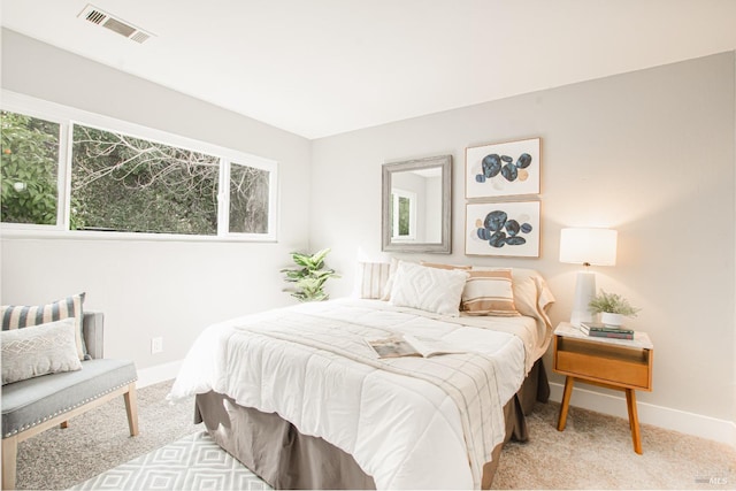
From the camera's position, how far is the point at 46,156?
2.42 meters

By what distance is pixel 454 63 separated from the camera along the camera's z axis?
252 centimetres

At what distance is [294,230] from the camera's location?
425 centimetres

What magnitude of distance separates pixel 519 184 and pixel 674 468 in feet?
6.87

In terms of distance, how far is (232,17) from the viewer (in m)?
2.04

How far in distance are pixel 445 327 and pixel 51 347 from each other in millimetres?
2222

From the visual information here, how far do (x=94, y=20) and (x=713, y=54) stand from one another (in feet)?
12.8

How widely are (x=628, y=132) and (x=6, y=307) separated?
4145mm

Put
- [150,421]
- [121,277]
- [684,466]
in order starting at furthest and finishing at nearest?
[121,277]
[150,421]
[684,466]

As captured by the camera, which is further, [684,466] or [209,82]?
[209,82]

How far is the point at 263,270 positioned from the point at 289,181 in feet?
3.65

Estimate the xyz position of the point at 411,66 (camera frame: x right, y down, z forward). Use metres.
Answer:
(0.32, -1.32, 2.56)

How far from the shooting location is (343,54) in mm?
2410

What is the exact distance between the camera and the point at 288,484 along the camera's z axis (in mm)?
1648

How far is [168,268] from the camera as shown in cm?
302

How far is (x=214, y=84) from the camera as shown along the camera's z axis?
9.56ft

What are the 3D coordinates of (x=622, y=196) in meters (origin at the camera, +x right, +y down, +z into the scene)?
(1.89, -0.37, 2.59)

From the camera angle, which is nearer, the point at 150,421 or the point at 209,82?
the point at 150,421

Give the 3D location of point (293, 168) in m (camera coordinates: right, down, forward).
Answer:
(-0.90, -0.93, 4.23)

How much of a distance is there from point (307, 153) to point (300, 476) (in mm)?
3598

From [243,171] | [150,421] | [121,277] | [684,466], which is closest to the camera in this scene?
[684,466]

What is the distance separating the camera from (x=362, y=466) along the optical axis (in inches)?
51.9
